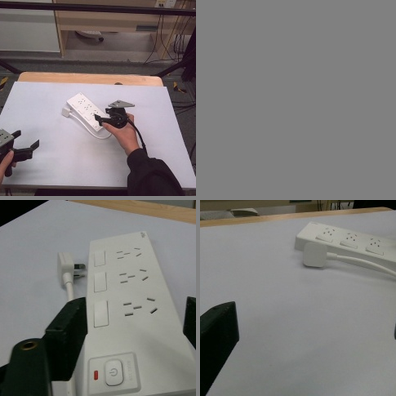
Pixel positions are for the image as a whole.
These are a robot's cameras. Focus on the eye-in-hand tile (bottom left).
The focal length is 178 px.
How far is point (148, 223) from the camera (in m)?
0.318
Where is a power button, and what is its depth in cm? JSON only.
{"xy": [113, 373], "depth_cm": 13.1}
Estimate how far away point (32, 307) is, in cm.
22.6
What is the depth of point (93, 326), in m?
0.162
